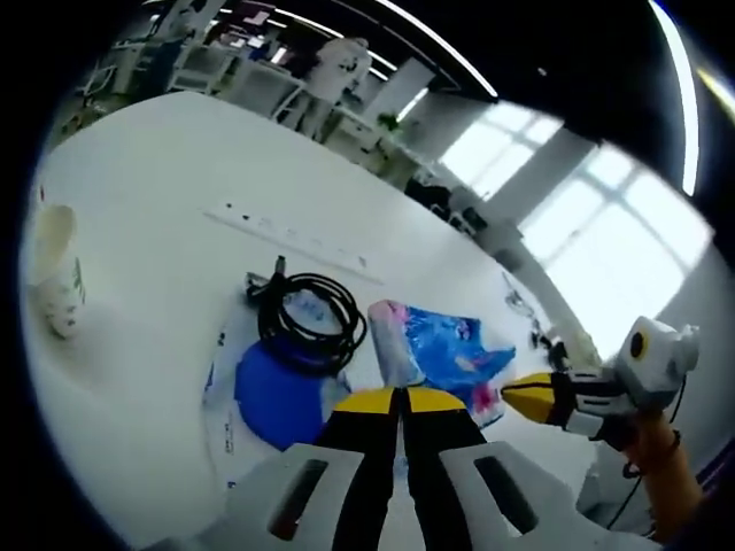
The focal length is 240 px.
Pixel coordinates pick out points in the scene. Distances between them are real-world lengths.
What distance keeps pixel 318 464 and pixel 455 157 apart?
167.40 inches

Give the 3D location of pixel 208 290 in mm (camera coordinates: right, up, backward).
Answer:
(-175, -8, -182)

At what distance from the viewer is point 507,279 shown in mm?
1177

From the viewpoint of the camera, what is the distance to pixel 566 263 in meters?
1.890

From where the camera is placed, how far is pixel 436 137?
4.110 metres

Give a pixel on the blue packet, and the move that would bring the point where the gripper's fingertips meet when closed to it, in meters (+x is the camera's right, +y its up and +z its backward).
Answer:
(442, 344), offset (0.038, 0.006, -0.043)

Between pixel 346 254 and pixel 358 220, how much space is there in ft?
0.452

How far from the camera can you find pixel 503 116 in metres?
2.938

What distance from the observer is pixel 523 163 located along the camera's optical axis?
2.521m

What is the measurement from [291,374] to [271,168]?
1.349 feet

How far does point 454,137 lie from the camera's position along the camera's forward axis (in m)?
3.741

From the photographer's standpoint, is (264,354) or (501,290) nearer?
(264,354)

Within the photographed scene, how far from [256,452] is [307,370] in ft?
0.286

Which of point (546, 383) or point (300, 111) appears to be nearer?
point (546, 383)

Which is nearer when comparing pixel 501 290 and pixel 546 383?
pixel 546 383

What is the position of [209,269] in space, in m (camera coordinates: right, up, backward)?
(-0.186, 0.014, -0.196)

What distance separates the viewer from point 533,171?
93.28 inches

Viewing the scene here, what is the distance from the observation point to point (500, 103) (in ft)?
9.995

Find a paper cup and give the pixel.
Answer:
[57, 276]
